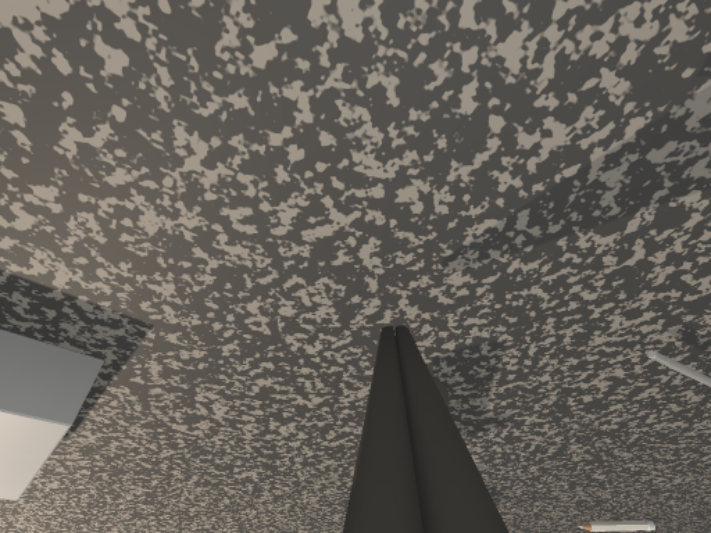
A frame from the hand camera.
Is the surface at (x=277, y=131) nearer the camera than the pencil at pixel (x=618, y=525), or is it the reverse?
The surface at (x=277, y=131).
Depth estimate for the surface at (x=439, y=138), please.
Approximately 10.5 cm.
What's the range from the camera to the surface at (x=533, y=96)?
Approximately 9.7 cm.
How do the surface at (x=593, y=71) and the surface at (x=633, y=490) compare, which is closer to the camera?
The surface at (x=593, y=71).
